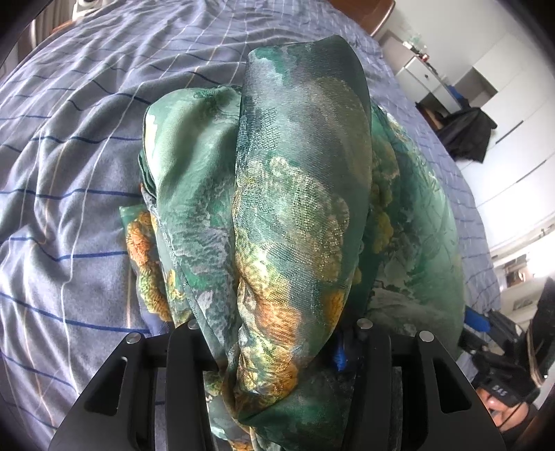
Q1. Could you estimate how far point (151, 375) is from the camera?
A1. around 5.8 cm

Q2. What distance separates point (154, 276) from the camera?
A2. around 9.8 cm

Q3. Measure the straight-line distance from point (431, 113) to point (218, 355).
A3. around 241.6 cm

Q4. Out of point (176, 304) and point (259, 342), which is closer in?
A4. point (259, 342)

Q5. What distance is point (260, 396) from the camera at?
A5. around 6.3 cm

